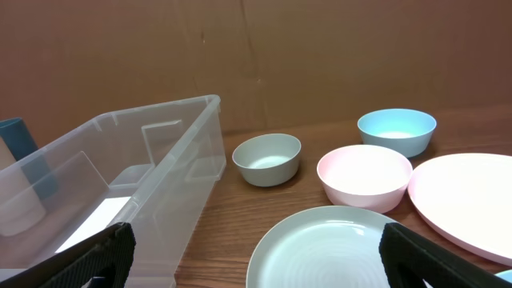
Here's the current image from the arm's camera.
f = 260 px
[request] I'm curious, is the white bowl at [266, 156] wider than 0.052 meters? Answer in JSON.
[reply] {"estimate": true}
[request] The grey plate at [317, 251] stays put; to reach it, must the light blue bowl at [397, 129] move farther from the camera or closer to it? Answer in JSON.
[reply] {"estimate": "closer"}
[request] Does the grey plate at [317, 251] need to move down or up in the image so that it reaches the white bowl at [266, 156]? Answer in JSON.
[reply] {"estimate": "up"}
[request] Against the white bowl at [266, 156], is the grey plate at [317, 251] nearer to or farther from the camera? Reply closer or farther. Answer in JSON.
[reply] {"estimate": "closer"}
